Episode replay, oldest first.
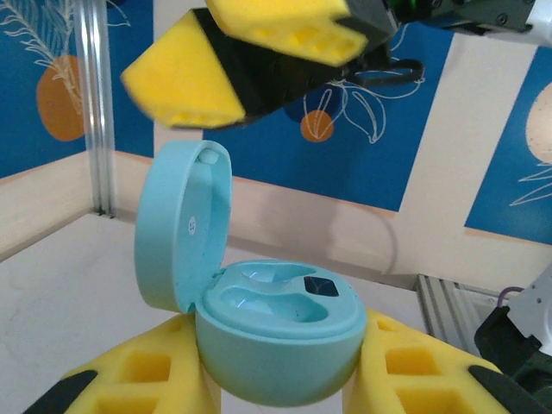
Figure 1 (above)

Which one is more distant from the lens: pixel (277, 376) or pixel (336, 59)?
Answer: Pixel (336, 59)
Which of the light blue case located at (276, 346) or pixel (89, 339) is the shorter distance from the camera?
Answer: The light blue case located at (276, 346)
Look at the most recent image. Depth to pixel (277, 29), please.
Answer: Roughly 10.1 centimetres
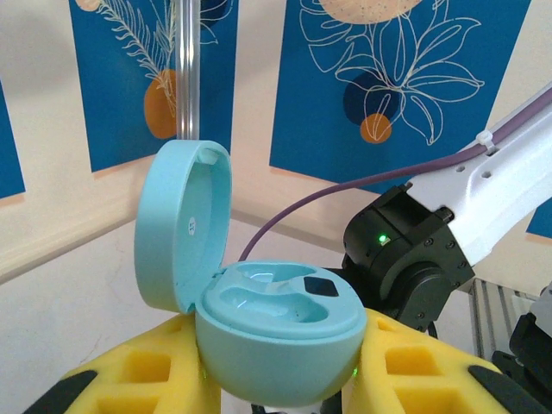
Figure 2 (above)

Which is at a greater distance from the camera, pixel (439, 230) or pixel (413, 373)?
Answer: Pixel (439, 230)
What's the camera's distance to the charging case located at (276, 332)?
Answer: Roughly 6.4 centimetres
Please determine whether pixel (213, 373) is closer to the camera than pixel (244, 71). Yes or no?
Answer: Yes
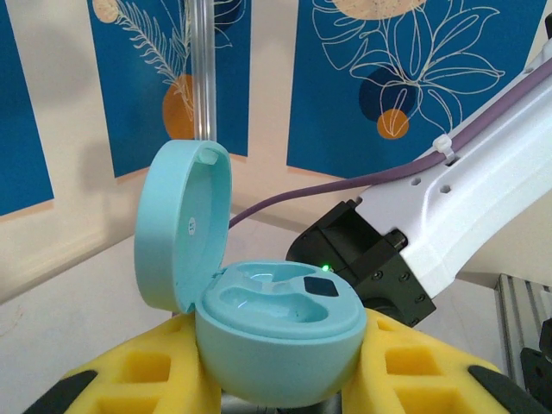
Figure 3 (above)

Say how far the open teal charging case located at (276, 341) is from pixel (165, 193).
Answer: Roughly 3.4 centimetres
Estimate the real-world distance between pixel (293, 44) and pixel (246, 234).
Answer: Roughly 42.0 centimetres
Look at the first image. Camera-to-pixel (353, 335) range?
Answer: Roughly 6.6 centimetres
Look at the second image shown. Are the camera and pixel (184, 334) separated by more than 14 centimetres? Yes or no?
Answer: No
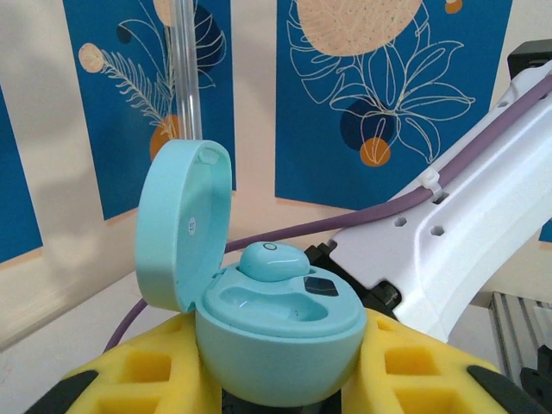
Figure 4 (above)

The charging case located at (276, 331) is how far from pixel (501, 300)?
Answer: Roughly 74.3 centimetres
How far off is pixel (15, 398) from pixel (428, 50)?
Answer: Roughly 83.2 centimetres
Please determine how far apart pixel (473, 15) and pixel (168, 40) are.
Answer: Roughly 61.7 centimetres
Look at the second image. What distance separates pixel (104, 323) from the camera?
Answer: Roughly 48.5 centimetres
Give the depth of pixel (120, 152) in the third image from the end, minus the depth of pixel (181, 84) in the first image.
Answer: 56.0 centimetres
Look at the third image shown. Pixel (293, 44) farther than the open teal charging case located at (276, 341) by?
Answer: Roughly 65.0 centimetres
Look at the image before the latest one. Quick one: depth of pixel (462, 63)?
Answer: Roughly 58.6 centimetres
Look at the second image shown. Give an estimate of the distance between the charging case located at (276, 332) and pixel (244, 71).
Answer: Roughly 77.5 centimetres
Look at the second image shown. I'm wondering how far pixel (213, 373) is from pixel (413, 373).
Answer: Roughly 4.2 centimetres
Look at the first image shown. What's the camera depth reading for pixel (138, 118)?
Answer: Roughly 71.2 centimetres
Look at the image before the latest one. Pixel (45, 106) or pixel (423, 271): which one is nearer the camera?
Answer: Pixel (423, 271)
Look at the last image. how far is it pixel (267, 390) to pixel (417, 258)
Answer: Roughly 10.2 centimetres
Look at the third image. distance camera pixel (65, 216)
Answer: Roughly 60.9 centimetres
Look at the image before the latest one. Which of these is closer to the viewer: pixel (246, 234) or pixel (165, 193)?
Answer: Pixel (165, 193)
